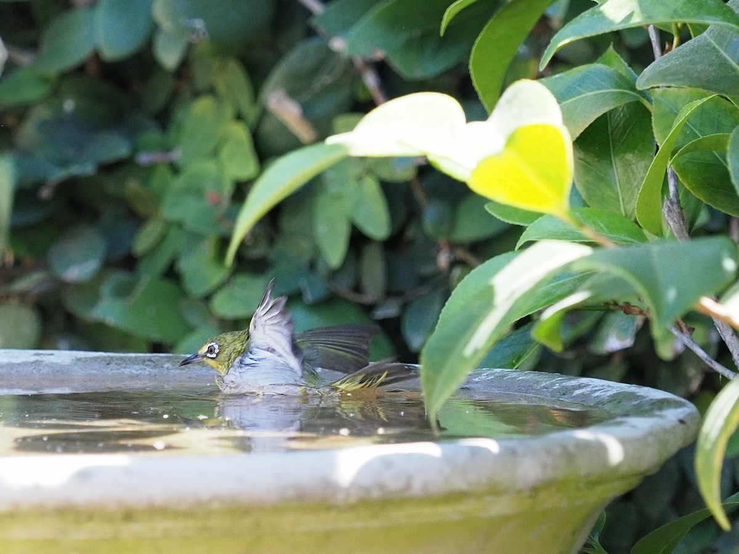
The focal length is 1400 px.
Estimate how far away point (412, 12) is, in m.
0.818
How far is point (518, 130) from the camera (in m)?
0.464
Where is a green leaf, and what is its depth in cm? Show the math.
Position in the image: (487, 313)
Opposite edges: (422, 384), (553, 242)
Apparent size = √((553 - 422)² + (384 - 242)²) = 193 px
True size ≈ 6.4 cm
Distance from the camera = focal length · true size / apparent size = 1400 · 6.4 / 193 = 46.4 cm
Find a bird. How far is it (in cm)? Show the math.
Position in the image: (295, 356)
Opposite edges: (181, 361), (414, 367)
Apparent size = √((414 - 181)² + (367 - 361)²) = 233 px
True size ≈ 12.5 cm
Distance from the camera = focal length · true size / apparent size = 1400 · 12.5 / 233 = 75.1 cm
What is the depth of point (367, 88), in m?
0.953
